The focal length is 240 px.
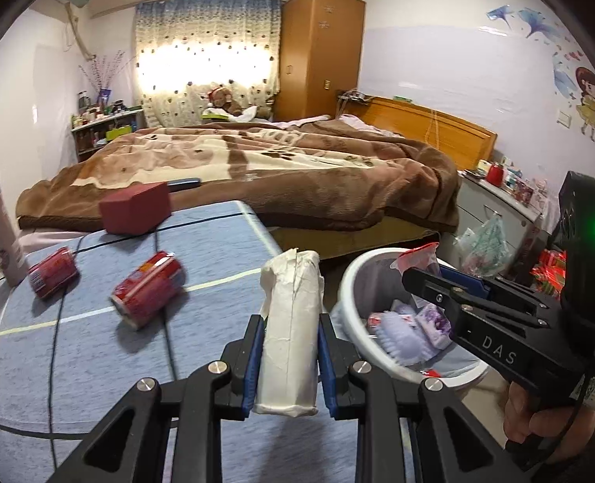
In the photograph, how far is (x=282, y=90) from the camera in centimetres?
214.5

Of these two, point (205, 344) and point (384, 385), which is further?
point (205, 344)

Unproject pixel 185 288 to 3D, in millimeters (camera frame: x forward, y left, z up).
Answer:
(258, 131, -54)

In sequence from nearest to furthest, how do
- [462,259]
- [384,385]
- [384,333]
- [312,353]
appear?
[384,385] → [312,353] → [384,333] → [462,259]

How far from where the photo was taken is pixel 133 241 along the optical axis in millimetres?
320

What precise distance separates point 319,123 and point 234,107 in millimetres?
996

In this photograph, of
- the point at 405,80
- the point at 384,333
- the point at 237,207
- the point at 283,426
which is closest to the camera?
the point at 283,426

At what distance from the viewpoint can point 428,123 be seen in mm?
1259

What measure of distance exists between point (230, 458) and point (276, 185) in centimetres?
60.7

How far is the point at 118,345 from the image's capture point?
0.587 ft

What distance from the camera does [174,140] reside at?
3.843 feet

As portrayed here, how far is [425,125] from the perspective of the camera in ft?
4.212

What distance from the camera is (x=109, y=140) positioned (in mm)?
1560

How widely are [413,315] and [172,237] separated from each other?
409mm

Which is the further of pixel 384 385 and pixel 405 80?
pixel 405 80

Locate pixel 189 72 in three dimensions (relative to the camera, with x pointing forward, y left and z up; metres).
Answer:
(1.840, 1.063, 1.753)

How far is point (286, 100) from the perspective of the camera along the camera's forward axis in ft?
6.974

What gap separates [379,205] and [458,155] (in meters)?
0.852

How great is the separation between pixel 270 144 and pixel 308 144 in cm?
18.1

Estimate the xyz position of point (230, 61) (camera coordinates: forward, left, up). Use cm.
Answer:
(193.4, 66.7, 190.7)

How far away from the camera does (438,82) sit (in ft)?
3.873

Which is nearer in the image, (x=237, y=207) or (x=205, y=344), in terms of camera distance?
(x=205, y=344)

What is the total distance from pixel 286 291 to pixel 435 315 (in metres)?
0.320
